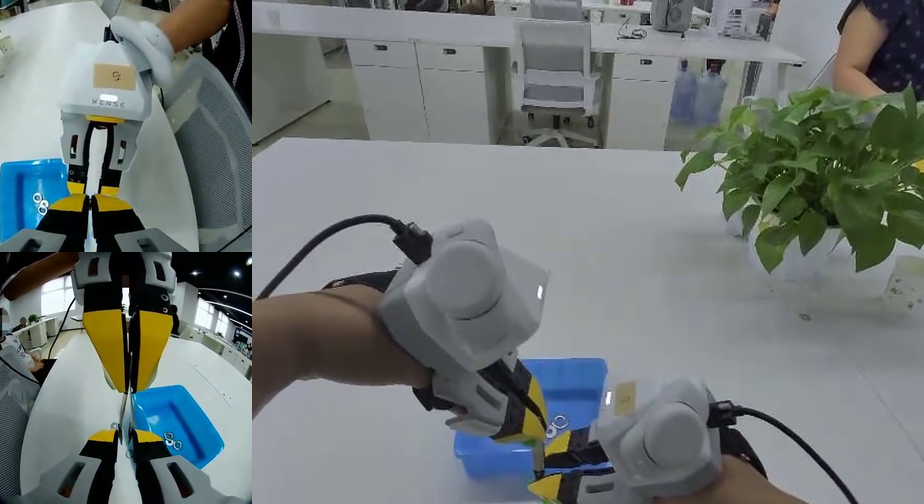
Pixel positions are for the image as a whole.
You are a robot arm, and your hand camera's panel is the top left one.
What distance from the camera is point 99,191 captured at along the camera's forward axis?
0.541 ft

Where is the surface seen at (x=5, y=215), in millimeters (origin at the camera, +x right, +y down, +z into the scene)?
(-185, 153, 152)

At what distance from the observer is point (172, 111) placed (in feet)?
1.312

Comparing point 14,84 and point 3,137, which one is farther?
point 14,84

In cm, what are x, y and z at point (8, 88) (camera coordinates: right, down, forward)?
(-35.3, -12.0, 34.5)

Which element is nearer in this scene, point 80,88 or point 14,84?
point 80,88

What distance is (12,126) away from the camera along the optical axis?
0.284m

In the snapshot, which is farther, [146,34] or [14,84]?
[14,84]

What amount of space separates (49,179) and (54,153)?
55mm

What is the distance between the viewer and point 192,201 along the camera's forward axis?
0.861 ft

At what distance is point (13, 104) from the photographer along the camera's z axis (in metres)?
0.318

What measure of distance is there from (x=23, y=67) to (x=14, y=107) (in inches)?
7.64

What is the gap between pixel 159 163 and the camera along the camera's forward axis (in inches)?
11.73

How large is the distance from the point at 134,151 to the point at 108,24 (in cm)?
76.1

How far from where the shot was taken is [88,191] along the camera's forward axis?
245 millimetres

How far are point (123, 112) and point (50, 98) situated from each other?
0.323 meters

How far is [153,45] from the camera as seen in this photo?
8.6cm

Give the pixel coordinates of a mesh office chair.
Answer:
[225,169]
